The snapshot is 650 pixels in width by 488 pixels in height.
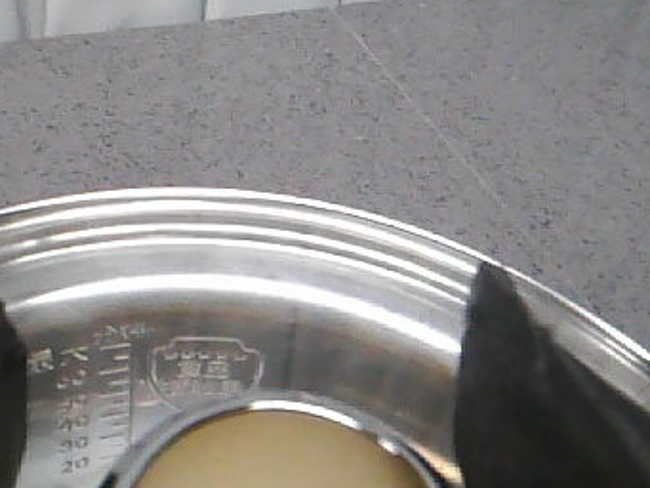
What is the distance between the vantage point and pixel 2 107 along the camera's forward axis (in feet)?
1.49

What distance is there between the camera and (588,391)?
0.09 m

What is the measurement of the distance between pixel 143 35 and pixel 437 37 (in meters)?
0.18

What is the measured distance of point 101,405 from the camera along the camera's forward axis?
22.3cm

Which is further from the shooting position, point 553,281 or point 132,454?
point 553,281

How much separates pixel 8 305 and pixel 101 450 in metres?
0.05

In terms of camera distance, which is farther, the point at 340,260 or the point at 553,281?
the point at 553,281

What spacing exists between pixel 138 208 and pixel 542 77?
399 millimetres

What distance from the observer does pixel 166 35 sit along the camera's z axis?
526 millimetres

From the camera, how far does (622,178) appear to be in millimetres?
496

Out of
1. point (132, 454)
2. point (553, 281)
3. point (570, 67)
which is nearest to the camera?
point (132, 454)

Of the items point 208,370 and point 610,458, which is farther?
point 208,370

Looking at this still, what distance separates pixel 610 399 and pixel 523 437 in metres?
0.01

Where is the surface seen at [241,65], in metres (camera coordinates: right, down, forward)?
(-0.047, -0.100, 0.516)

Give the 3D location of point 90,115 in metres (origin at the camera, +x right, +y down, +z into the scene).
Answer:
(-0.118, -0.065, 0.461)

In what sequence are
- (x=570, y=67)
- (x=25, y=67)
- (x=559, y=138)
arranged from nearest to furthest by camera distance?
(x=25, y=67) < (x=559, y=138) < (x=570, y=67)

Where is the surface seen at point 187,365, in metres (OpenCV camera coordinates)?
(-0.033, 0.029, 0.225)

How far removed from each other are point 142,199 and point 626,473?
0.485 ft

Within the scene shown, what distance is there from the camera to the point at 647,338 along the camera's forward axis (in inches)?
16.28

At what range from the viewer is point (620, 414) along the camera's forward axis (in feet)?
0.29

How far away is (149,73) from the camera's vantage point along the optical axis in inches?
19.57

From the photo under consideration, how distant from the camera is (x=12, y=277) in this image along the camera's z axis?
0.668ft

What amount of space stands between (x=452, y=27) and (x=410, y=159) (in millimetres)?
147
